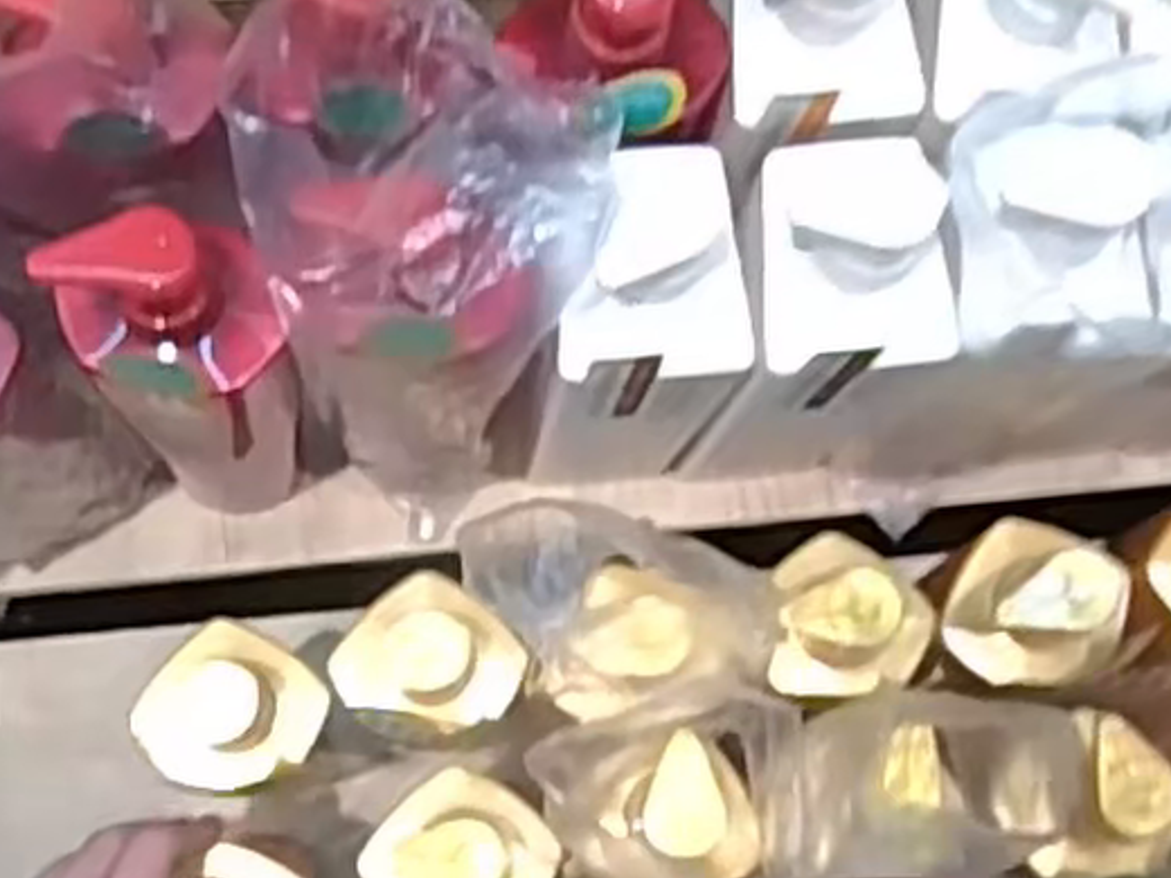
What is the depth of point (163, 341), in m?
0.589
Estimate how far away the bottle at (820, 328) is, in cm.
63.8
